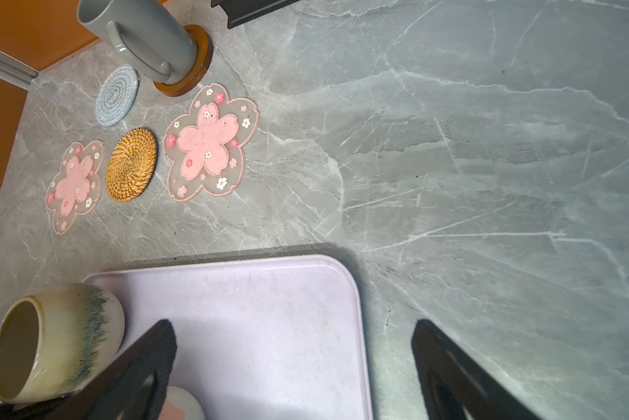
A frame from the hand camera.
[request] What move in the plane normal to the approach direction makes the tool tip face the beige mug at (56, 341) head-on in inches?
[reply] 9 left / 5 down
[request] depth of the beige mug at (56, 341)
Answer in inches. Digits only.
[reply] 9
